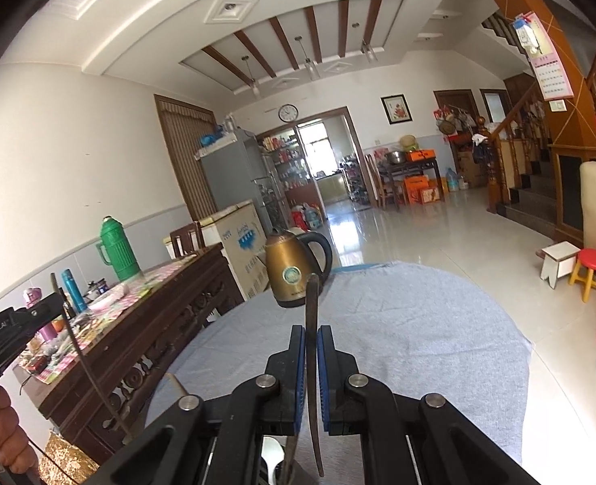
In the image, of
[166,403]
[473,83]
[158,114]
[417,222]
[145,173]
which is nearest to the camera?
[166,403]

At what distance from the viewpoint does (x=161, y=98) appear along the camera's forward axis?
2.346 m

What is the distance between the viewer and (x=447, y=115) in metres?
3.790

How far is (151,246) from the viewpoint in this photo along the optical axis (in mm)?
1893

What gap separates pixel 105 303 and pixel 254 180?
254.0 centimetres

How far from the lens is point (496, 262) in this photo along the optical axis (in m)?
1.493

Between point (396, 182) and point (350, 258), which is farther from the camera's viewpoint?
point (396, 182)

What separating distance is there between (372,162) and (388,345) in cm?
439.3

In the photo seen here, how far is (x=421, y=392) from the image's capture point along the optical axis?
0.989 ft

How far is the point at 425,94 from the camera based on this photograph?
12.355 ft

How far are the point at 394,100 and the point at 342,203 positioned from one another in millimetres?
2407

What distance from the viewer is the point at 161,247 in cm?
201.1

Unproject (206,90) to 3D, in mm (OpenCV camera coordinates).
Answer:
(-1392, -2322, 3068)

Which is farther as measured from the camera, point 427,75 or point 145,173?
point 427,75

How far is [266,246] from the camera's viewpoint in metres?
0.740

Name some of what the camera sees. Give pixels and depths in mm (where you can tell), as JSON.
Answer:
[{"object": "grey utensil holder", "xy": [300, 483]}, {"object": "grey-blue cloth", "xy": [405, 346], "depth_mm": 415}, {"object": "white spoon", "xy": [272, 455], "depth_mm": 194}, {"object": "brass kettle", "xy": [290, 273], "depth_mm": 702}]

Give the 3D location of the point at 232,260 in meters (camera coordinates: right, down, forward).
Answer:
(-0.524, 0.136, 1.949)

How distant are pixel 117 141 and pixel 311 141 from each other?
371.3 cm
